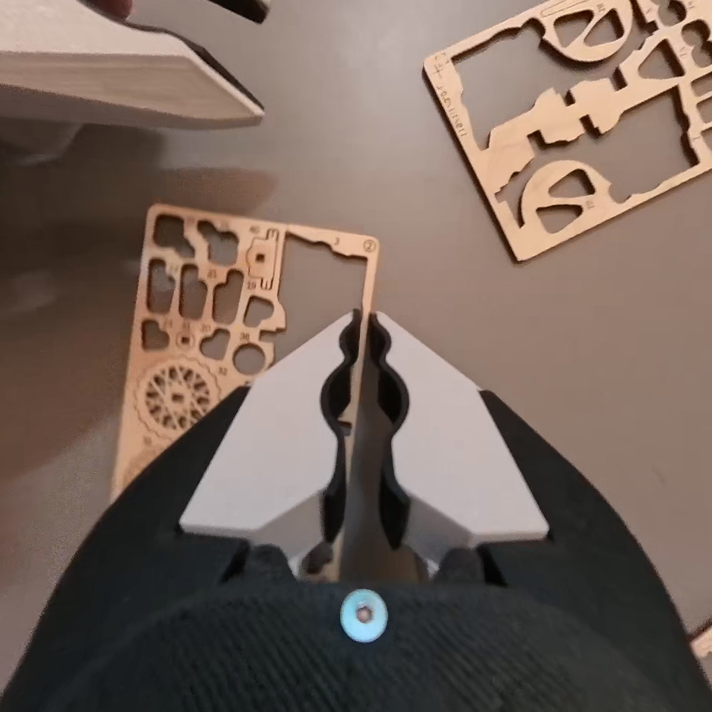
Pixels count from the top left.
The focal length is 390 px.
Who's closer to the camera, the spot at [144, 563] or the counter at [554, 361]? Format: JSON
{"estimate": "spot at [144, 563]"}
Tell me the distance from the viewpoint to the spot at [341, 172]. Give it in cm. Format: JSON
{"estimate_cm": 15.5}
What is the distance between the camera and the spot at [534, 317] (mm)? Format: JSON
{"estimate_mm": 157}
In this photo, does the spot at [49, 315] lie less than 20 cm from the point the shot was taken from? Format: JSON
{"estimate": true}
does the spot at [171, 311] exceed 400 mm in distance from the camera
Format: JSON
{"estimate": false}
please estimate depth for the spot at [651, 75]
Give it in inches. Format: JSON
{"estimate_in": 6.1}
